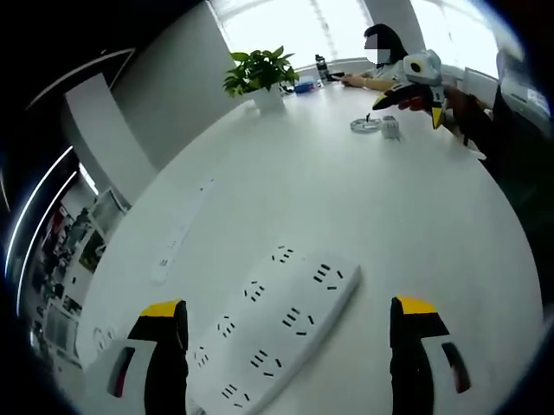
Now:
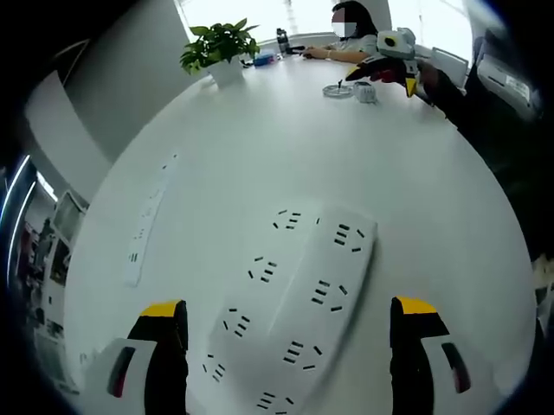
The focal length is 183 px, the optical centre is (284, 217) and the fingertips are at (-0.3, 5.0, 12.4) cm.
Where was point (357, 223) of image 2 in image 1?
[338, 265]
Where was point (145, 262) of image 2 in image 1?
[173, 267]
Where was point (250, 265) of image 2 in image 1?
[247, 286]
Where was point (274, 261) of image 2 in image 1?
[264, 286]
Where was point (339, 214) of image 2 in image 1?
[323, 256]
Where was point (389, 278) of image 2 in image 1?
[370, 307]
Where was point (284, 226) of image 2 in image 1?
[278, 260]
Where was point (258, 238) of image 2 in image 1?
[258, 265]
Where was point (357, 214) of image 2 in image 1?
[340, 257]
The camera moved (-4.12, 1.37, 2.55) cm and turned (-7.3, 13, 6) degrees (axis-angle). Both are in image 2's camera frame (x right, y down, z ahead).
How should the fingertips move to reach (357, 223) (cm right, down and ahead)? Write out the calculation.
In image 1: (338, 265)
Lens distortion: small
Without the rotation = (338, 265) rotated by (7.3, -13, -6) degrees = (298, 236)
Parallax in x = 298 − 357 = -59 px
Pixels from centre = 298 − 284 = 14 px
Depth = (focal length × move right − pixels from centre × move ahead) ÷ parallax = (183 × (-4.12) − 14 × 2.55) ÷ (-59) = (-753.96 − 35.7) ÷ (-59) = -789.66 ÷ (-59) = 13.4 cm
Right of the camera ≈ 5.6 cm
Down from the camera ≈ 0.4 cm
From the fingertips = (right, down, depth) − fingertips = (5.6, 0.4, 13.4) − (-0.3, 5.0, 12.4) = (5.9, -4.6, 1.0) cm
Between the fingers? no
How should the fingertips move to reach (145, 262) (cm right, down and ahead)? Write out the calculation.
In image 1: (173, 267)
Lens distortion: too large to triangulate
Estimated depth ≈ 19.4 cm
Right of the camera ≈ -19.3 cm
Down from the camera ≈ 6.2 cm
From the fingertips = (right, down, depth) − fingertips = (-19.3, 6.2, 19.4) − (-0.3, 5.0, 12.4) = (-19.0, 1.2, 7.0) cm
Between the fingers? no
